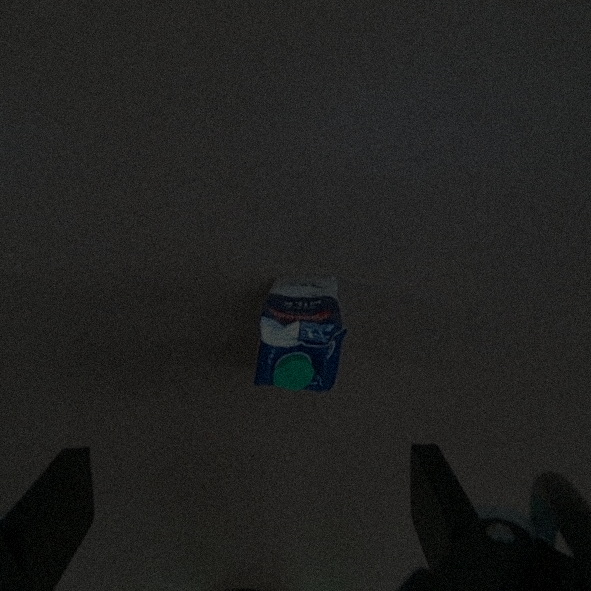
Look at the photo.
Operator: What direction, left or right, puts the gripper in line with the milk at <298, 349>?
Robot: right
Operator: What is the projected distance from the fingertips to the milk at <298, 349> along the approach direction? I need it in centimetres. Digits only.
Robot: 28.2
